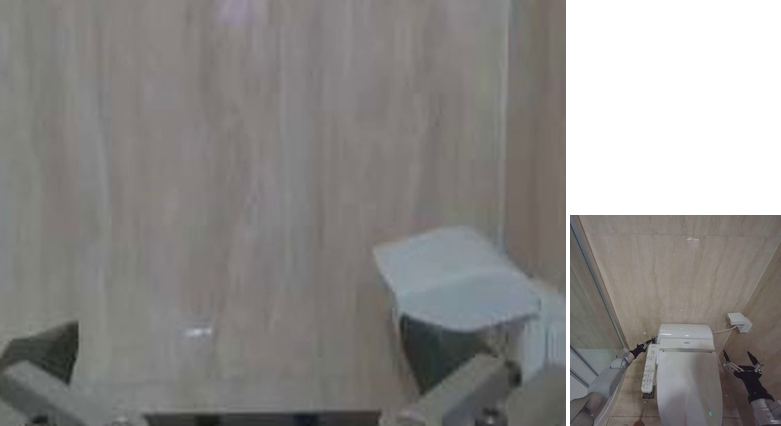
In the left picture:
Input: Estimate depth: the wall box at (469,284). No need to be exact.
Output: 51 centimeters
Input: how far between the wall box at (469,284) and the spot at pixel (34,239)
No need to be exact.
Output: 37 centimeters
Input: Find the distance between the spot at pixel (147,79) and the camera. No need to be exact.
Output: 57 centimeters
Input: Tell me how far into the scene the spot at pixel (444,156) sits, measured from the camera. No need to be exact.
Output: 60 centimeters
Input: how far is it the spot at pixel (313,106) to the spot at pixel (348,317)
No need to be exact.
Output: 14 centimeters
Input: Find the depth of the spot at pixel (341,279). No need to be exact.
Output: 60 centimeters
